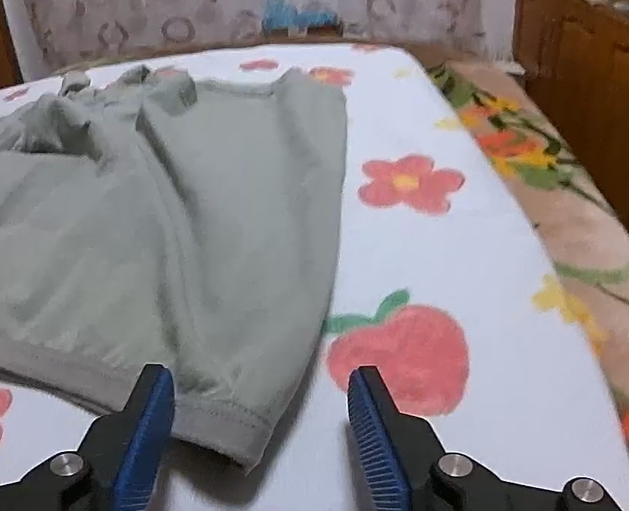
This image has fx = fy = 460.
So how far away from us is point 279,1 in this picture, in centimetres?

191.4 cm

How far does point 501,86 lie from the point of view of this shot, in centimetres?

121.3 cm

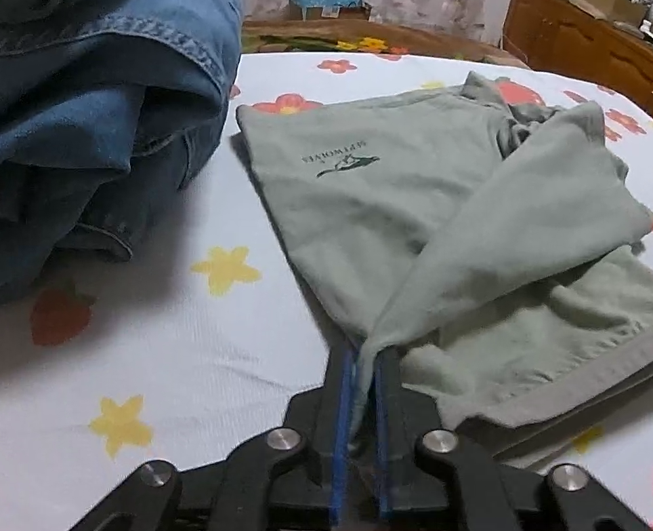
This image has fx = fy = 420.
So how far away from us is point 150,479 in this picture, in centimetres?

6.5 cm

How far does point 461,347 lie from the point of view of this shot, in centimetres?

15.3 cm

